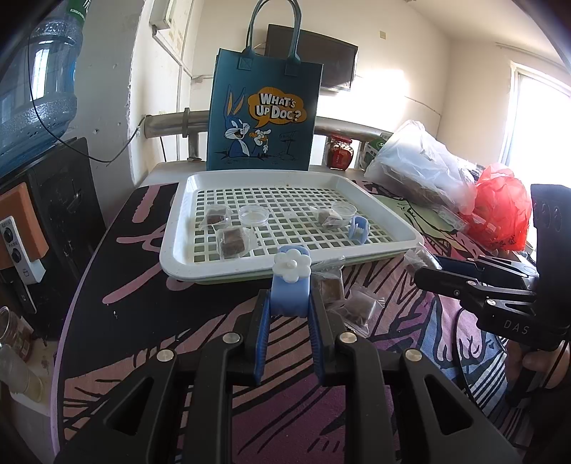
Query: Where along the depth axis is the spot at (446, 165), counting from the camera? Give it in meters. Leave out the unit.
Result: 0.432
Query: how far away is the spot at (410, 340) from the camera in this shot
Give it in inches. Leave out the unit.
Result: 6.6
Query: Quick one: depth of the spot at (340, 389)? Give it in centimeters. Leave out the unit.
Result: 12.9
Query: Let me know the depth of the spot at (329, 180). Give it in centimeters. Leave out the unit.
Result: 43.0
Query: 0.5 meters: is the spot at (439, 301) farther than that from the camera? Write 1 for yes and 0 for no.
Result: 0
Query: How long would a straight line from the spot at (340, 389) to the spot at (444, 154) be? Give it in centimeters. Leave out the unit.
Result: 57.7
